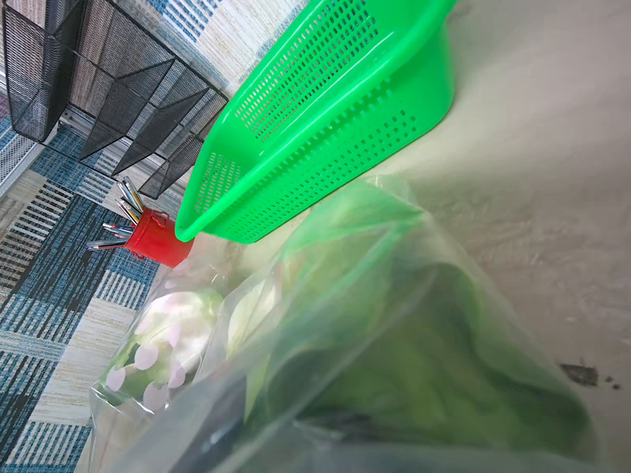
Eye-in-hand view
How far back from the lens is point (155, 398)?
25.8cm.
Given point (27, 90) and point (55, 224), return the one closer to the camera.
Point (27, 90).
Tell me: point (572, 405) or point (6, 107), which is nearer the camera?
Point (572, 405).
